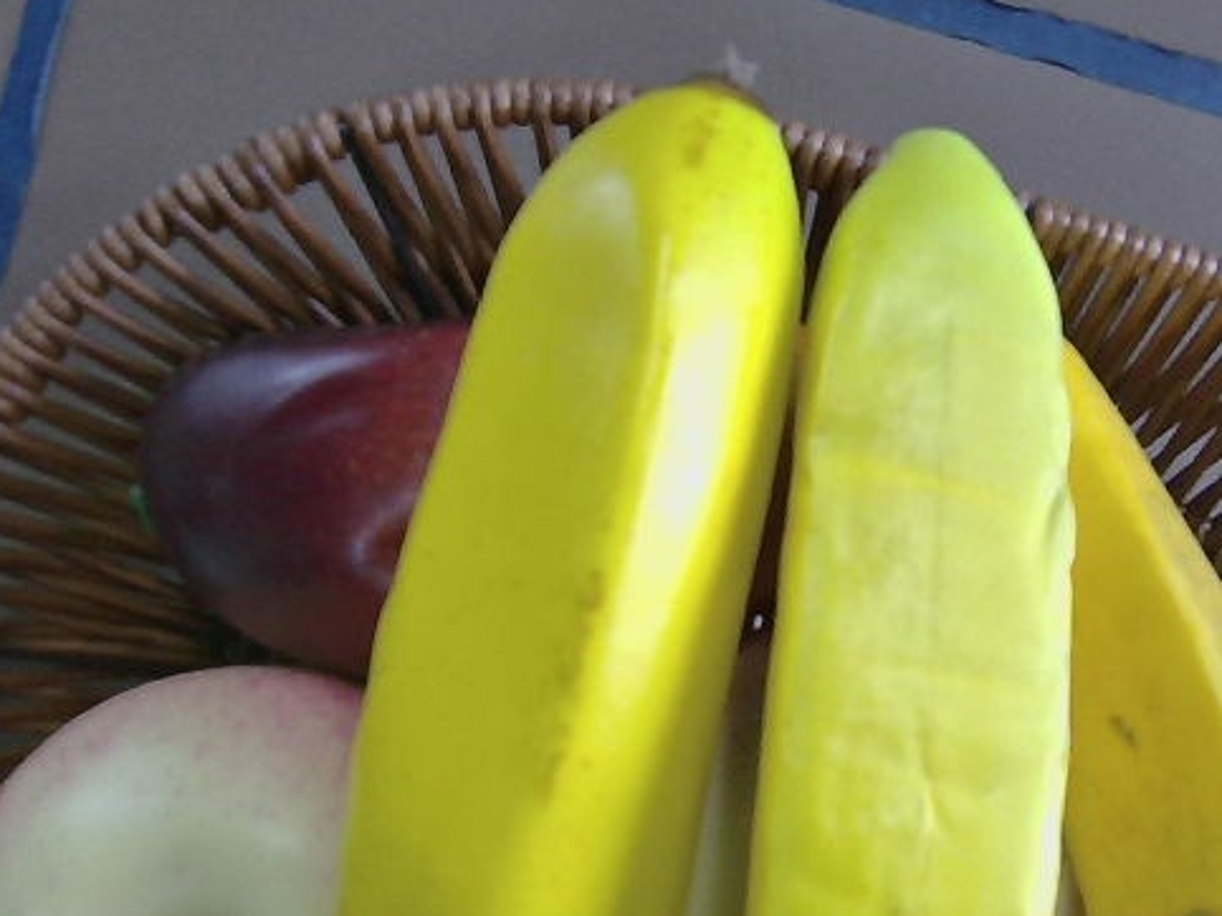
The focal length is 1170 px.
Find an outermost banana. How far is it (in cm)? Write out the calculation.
Position in the image: (578, 560)
Edges: (385, 615), (728, 660)
Size in pixels = √((728 − 385)² + (660 − 615)²) = 346 px
Real size ≈ 4.1 cm
Distance from the camera = focal length × real size / size in pixels = 1170 × 4.1 / 346 = 13.9 cm
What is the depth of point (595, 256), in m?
0.133
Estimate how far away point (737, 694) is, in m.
0.146
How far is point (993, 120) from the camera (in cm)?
22.9
